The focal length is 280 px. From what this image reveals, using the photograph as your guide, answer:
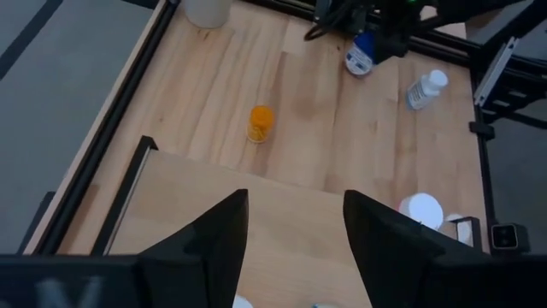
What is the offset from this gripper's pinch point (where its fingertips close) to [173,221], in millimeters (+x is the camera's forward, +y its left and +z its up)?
(196, 122, -52)

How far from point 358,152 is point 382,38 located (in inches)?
8.39

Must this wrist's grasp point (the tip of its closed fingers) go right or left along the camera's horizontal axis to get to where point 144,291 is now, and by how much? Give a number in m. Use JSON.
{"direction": "left", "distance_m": 0.027}

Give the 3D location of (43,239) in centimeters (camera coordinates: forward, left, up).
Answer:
(38.8, 32.9, -11.8)

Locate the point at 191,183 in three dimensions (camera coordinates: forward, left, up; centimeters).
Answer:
(32.5, 9.9, -3.2)

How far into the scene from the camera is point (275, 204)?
0.333 meters

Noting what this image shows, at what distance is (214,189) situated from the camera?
1.071ft

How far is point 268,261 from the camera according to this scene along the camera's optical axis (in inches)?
12.09

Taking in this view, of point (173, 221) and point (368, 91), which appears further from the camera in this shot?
point (368, 91)

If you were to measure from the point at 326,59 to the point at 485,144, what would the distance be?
1.328 ft

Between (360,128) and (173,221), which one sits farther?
(360,128)

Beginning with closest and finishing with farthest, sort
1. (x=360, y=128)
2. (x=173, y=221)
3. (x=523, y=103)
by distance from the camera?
(x=173, y=221) < (x=360, y=128) < (x=523, y=103)

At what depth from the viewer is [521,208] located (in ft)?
5.325

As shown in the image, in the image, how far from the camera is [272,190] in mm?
339

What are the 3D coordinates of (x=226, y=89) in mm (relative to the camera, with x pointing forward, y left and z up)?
(555, 99, 134)

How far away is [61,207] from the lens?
406 millimetres

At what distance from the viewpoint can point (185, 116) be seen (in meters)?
0.516

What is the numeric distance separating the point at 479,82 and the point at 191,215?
73.8 cm

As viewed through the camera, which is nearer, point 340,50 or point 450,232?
point 450,232

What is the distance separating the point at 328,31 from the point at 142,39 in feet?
1.315

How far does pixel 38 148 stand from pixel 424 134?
152.9 cm

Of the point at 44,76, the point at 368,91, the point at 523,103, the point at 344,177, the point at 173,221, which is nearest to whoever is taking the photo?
the point at 173,221

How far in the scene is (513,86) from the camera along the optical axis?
0.723 meters

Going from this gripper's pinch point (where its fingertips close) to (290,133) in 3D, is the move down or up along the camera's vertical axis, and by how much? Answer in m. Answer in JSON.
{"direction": "up", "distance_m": 0.063}

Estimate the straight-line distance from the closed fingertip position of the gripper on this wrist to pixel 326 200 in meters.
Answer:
0.245

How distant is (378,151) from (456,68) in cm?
35.8

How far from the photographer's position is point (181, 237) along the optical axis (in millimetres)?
66
